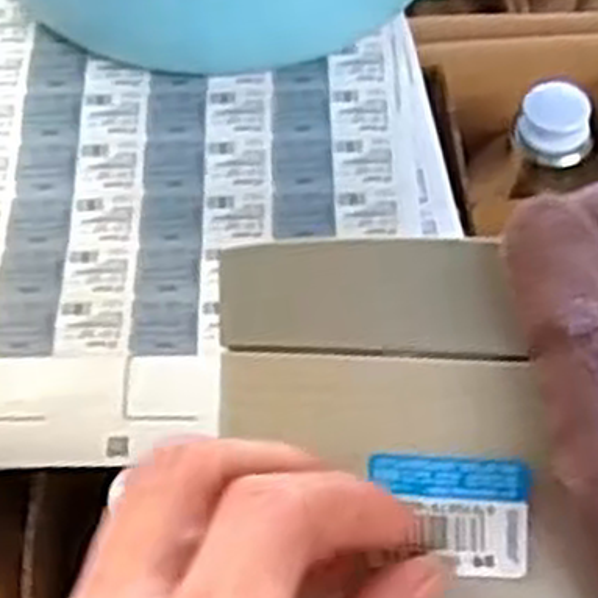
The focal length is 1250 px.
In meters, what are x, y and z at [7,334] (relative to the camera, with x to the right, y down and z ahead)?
(-0.149, 0.018, 0.638)

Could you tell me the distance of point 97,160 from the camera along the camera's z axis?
28.29 inches

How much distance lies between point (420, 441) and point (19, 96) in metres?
0.52

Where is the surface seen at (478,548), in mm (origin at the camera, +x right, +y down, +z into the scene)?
(39, 54, 273)

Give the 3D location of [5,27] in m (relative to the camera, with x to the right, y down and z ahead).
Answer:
(-0.182, -0.169, 0.770)

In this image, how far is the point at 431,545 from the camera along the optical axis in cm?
27.3

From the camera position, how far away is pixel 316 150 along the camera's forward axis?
716 millimetres

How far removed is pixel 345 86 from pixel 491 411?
49.4 centimetres

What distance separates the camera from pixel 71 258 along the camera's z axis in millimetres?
678

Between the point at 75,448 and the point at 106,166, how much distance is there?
0.19 m

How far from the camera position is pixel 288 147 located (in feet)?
2.35

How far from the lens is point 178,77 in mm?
753

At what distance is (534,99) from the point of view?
724mm

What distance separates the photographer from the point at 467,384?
10.85 inches

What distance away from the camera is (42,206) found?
70.2 cm
